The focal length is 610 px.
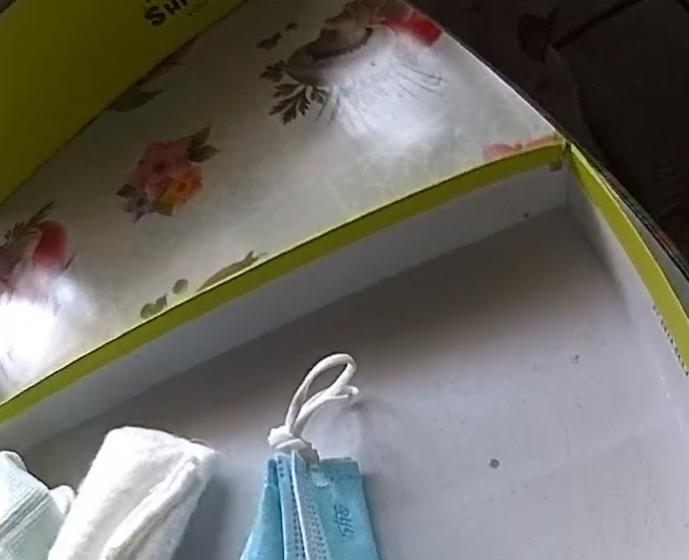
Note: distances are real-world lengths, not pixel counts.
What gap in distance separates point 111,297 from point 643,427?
0.749ft

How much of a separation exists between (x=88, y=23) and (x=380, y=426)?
0.27 meters

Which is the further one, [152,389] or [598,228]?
[152,389]

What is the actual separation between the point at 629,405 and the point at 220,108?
0.781 feet

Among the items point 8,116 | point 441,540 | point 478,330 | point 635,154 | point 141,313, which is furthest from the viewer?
point 635,154

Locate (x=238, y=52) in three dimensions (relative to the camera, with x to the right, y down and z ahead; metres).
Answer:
(-0.054, -0.132, 0.330)

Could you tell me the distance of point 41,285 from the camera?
29.4 centimetres

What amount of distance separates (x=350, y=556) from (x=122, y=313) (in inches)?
6.26

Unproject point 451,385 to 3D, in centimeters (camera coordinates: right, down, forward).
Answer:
(3.5, 3.3, 19.6)

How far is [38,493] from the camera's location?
190mm

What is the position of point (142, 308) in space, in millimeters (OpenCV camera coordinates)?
(-89, 11, 261)

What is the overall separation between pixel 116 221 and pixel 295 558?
0.20 m

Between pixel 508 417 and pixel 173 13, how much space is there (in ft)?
0.96

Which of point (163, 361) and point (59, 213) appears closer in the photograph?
point (163, 361)

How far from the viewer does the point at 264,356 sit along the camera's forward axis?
0.22 metres

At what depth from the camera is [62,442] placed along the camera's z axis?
0.24 metres

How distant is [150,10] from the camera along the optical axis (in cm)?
32.6

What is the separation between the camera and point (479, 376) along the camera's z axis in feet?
0.64

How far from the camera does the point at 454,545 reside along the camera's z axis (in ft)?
0.56

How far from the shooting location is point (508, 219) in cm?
21.1

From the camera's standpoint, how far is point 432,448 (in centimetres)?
18.9

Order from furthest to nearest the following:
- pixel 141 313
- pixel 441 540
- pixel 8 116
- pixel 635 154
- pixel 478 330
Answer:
pixel 635 154
pixel 8 116
pixel 141 313
pixel 478 330
pixel 441 540

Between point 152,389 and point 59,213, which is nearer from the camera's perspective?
point 152,389
